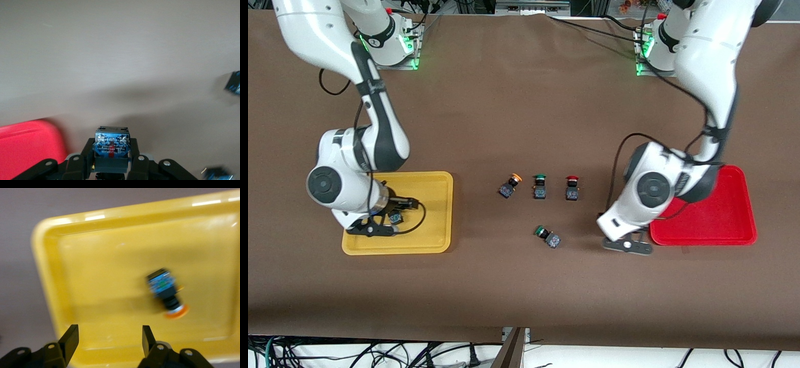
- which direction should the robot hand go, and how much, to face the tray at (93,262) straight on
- left by 32 mm, up by 76 mm
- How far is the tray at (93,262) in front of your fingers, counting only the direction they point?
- 81 mm
